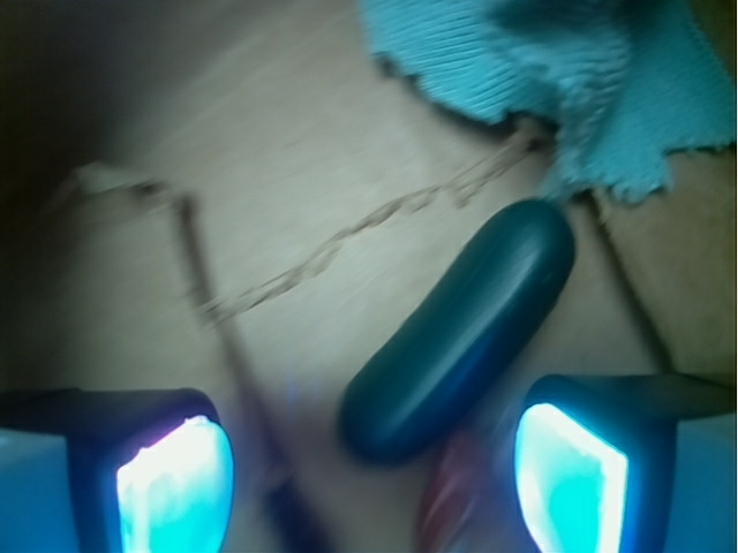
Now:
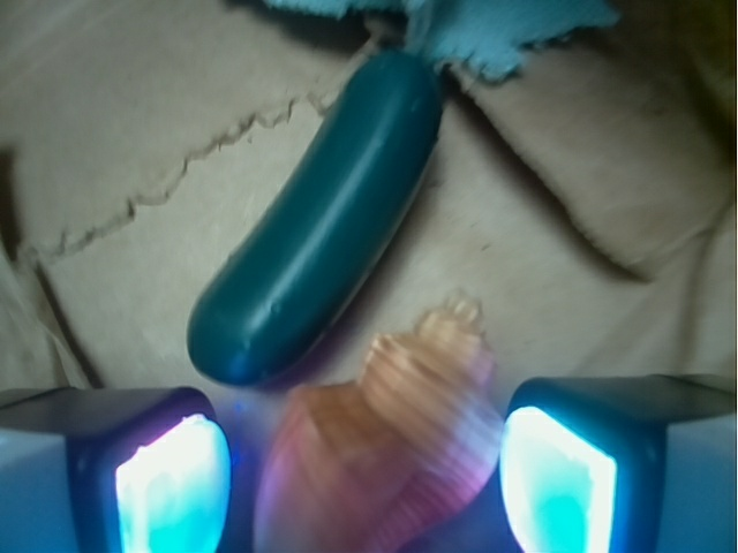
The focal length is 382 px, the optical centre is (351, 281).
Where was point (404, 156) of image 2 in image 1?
[531, 304]
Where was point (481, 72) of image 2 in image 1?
[623, 197]
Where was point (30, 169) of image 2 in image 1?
[211, 225]
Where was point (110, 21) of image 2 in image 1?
[270, 78]
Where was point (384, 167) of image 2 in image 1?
[512, 314]
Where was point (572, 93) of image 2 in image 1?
[711, 217]
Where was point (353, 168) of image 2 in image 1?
[485, 312]
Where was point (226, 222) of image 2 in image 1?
[369, 299]
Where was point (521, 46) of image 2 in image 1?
[673, 152]
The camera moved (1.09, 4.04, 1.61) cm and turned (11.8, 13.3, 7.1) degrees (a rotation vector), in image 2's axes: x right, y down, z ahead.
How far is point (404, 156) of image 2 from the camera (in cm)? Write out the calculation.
In image 1: (531, 304)
Lens distortion: small
Corrected for the turn = (531, 304) rotated by (-11.8, -13.3, -7.1) degrees = (441, 364)
Parallax in y = 364 − 156 = 208 px
Pixels from centre = 364 − 281 = 83 px
Depth = (focal length × move down − pixels from centre × move ahead) / parallax = (382 × 4.04 − 83 × 1.61) / 208 = (1543.28 − 133.63) / 208 = 1409.65 / 208 = 6.8 cm
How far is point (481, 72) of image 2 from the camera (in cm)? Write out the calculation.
In image 1: (623, 197)
Lens distortion: too large to triangulate
Depth by eye ≈ 8.5 cm
